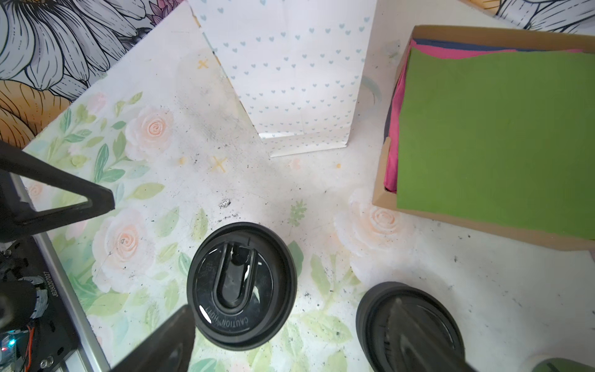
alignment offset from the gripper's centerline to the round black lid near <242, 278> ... left by 3 cm, down by 3 cm
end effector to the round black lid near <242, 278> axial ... 5 cm
